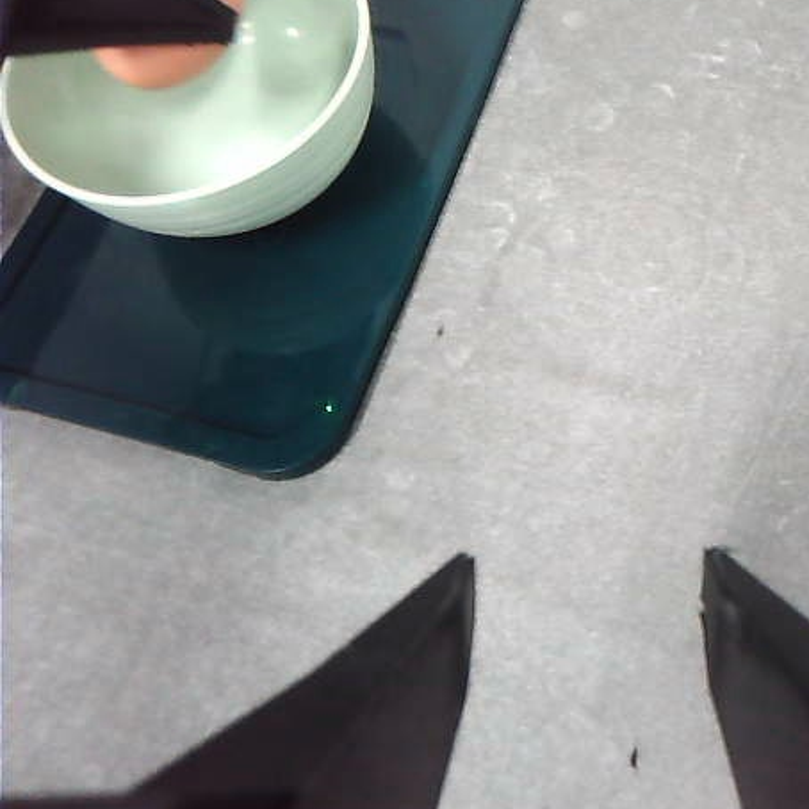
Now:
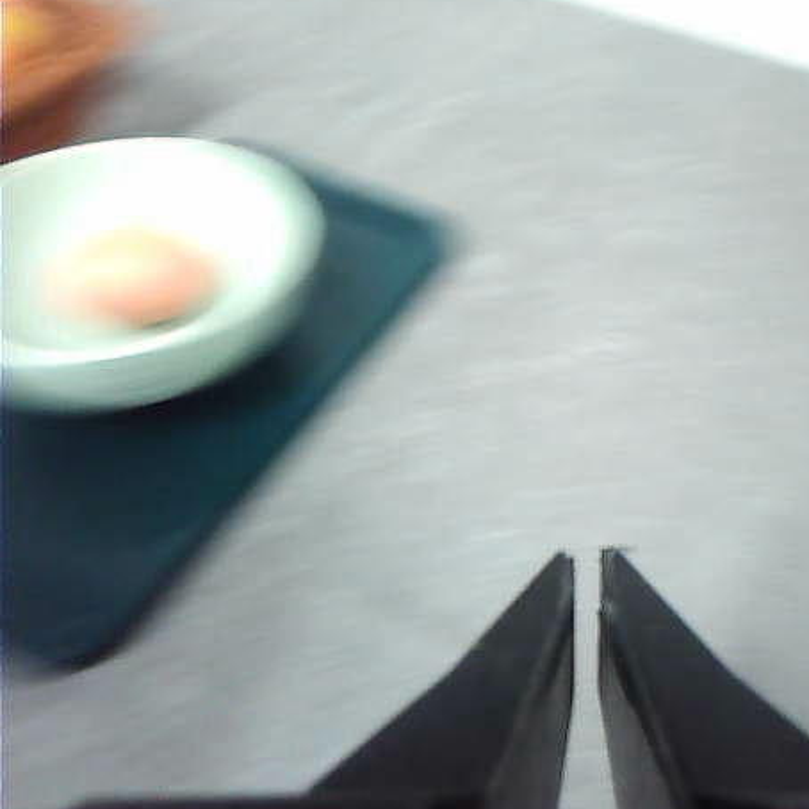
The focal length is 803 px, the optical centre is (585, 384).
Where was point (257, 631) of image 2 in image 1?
[452, 414]
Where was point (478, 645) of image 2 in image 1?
on the gripper
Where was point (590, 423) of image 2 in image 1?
[733, 146]
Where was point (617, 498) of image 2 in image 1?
[775, 227]
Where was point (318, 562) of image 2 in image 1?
[489, 341]
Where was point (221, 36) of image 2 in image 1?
out of view
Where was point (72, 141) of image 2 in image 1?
out of view
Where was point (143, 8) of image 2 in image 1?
out of view
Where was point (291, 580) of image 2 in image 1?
[469, 362]
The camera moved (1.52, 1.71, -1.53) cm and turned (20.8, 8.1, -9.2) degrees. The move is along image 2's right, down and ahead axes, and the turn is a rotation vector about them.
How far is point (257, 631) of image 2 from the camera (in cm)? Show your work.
Match in image 1: (452, 414)
Lens distortion: small
With the camera's turn undone = (452, 414) rotated by (-20.8, -8.1, 9.2) degrees = (286, 695)
Parallax in y = 695 − 631 = 64 px
Pixels from centre = 695 − 384 = 311 px
Depth = (focal length × move down − pixels from centre × move ahead) ÷ parallax = (803 × 1.71 − 311 × (-1.53)) ÷ 64 = (1373.13 − (-475.83)) ÷ 64 = 1848.96 ÷ 64 = 28.9 cm
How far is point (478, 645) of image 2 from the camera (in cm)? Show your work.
Match in image 1: it moves with the camera, so can't triangulate
Estimated depth ≈ 9.4 cm
